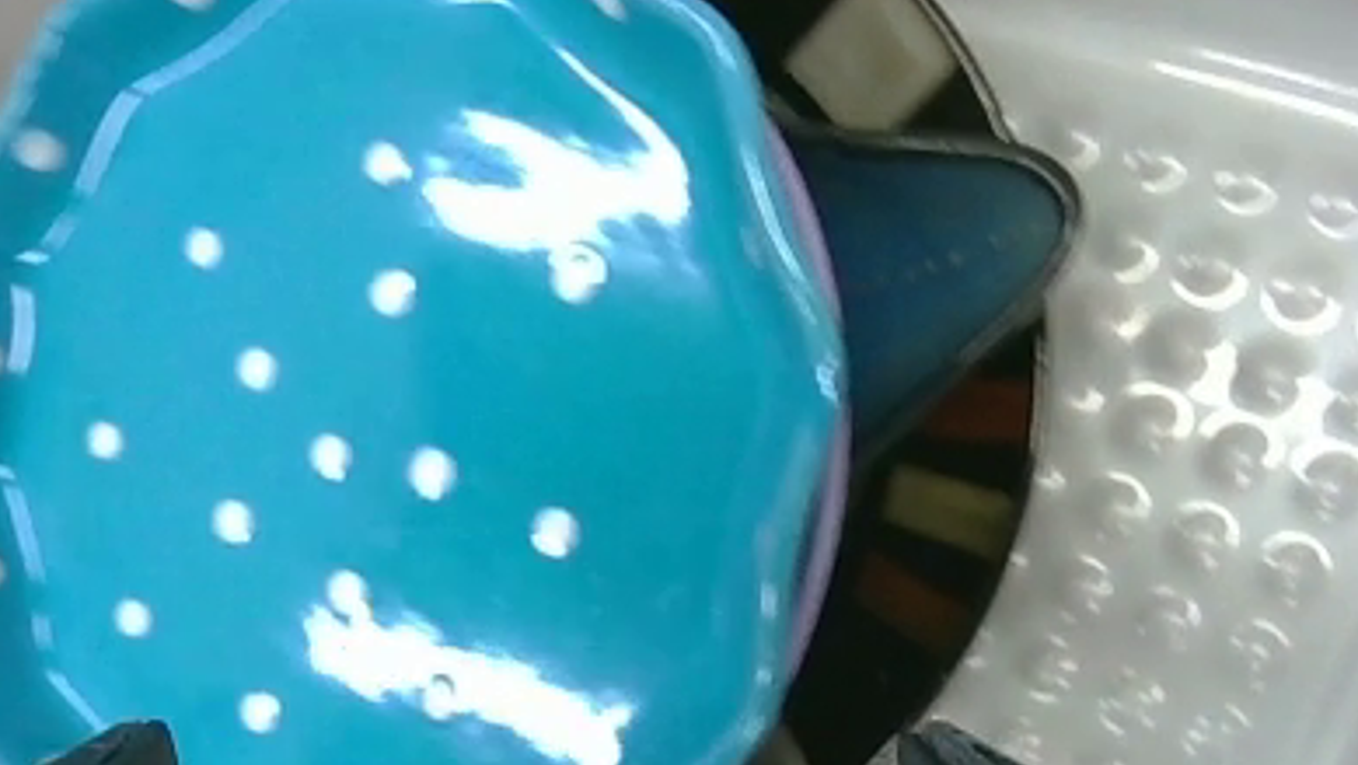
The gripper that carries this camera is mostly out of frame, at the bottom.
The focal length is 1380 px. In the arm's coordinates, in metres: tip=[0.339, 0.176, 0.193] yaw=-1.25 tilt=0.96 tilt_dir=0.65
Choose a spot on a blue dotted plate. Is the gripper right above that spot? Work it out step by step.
Blue dotted plate: at (368, 379)
Going straight down, the gripper lands at: (712, 706)
Offset right in the picture ≈ -0.065 m
Offset up in the picture ≈ 0.054 m
Picture right, in the arm's axes = (cos(yaw), sin(yaw)) = (cos(-1.25), sin(-1.25)) = (0.315, -0.949)
Picture up, in the arm's axes = (-sin(yaw), cos(yaw)) = (0.949, 0.315)
Move = offset right × picture right + offset up × picture up = -0.065 × (0.315, -0.949) + 0.054 × (0.949, 0.315) = (0.031, 0.079) m
Target = tip + move = (0.339, 0.176) + (0.031, 0.079) = (0.370, 0.255) m
Length of the move = √(0.031² + 0.079²) = 0.085 m
Lined up (within 0.02 m)? 0.085 ≥ 0.02, so no
